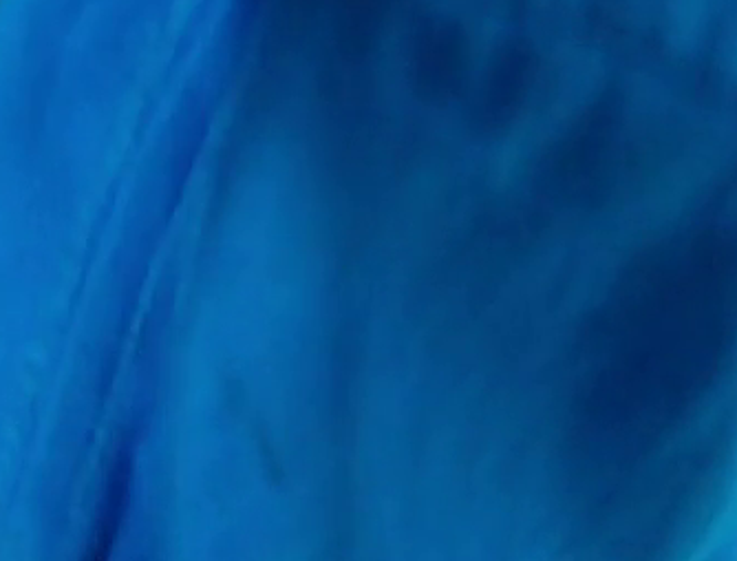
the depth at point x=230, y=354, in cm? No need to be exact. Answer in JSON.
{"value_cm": 7}

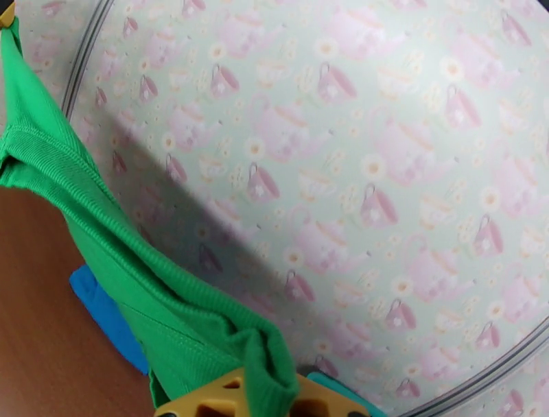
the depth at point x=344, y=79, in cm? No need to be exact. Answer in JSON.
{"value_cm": 36}

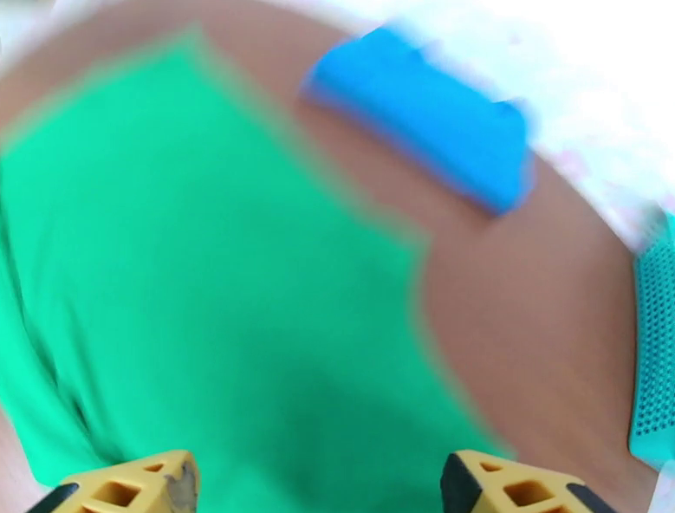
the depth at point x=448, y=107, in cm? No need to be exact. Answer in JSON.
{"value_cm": 33}

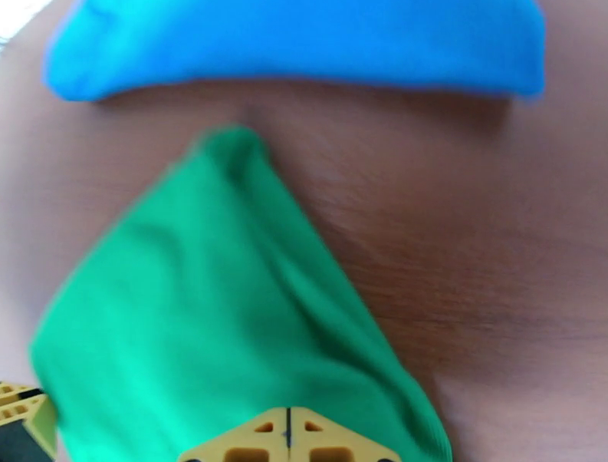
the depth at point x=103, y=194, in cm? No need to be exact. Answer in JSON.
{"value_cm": 14}

